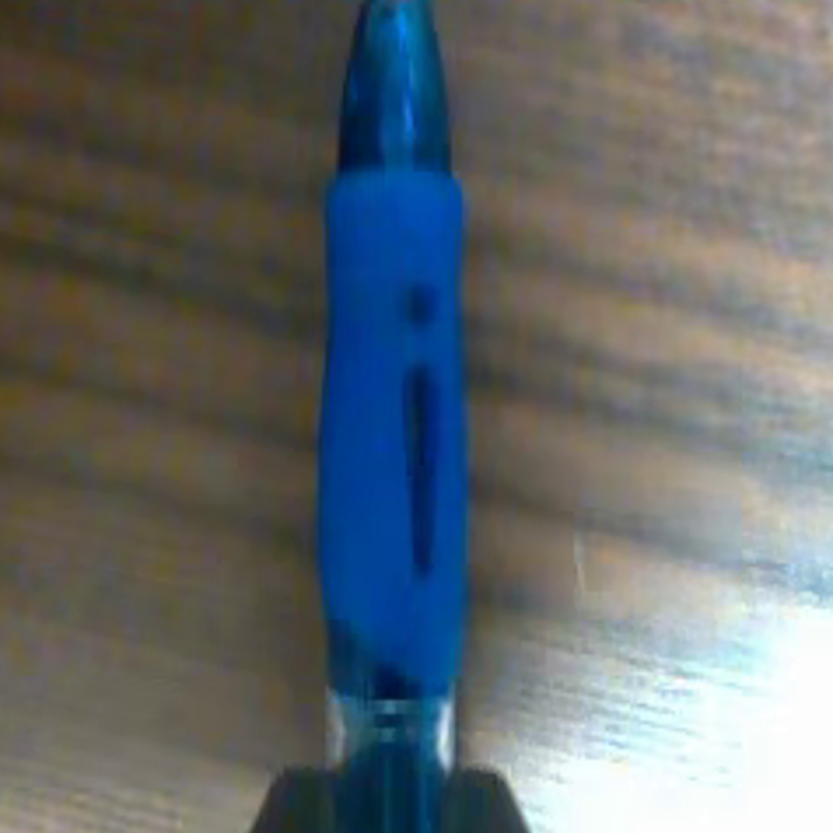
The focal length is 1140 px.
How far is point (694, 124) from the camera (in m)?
0.094
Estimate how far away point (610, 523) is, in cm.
9.9
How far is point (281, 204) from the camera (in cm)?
9.7
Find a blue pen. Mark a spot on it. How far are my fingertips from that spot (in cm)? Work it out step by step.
Where the fingertips would meet: at (393, 823), depth ≈ 9.5 cm
Blue pen: at (393, 407), depth ≈ 9.0 cm
Ahead = object depth - fingertip depth = 9.0 - 9.5 = -0.5 cm
Right of the fingertips ≈ 0.0 cm
Down from the fingertips ≈ -3.5 cm
Straight-line distance = sqrt(ahead^2 + right^2 + down^2) = sqrt((-0.5)^2 + 0.0^2 + (-3.5)^2) = 3.5 cm
